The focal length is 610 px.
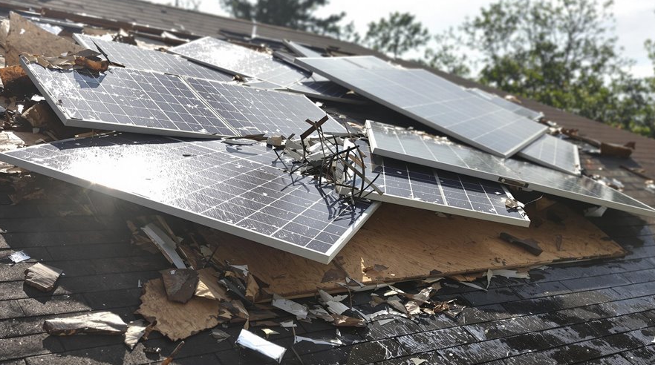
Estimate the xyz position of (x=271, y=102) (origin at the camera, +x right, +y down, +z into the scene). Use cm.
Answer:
(-80, -115, 869)

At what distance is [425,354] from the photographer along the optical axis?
5.22 metres

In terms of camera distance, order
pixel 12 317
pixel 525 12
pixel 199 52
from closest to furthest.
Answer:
pixel 12 317 → pixel 199 52 → pixel 525 12

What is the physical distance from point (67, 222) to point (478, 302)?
4138mm

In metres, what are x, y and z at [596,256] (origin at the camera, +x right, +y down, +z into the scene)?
(3.77, 1.03, 8.37)

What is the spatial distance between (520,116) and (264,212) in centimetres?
902

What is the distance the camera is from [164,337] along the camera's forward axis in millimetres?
4607

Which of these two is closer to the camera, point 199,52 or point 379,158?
point 379,158

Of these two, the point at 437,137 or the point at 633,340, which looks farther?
the point at 437,137

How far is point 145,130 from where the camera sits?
6560mm

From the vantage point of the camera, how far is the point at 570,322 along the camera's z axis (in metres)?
6.51

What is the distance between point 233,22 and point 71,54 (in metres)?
10.5

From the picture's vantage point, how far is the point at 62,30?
10680 mm

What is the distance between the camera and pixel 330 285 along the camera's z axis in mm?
5786

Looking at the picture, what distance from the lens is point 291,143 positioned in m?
7.04

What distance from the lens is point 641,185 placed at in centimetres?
1222

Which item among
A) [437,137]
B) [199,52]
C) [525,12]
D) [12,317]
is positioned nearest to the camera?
[12,317]

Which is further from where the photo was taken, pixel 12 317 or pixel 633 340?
pixel 633 340

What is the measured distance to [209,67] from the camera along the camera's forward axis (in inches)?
394

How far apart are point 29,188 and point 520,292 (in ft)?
17.3

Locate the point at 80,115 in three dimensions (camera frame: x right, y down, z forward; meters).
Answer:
(-2.51, -0.68, 6.22)

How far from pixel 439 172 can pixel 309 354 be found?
3603 millimetres

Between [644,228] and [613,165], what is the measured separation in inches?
133
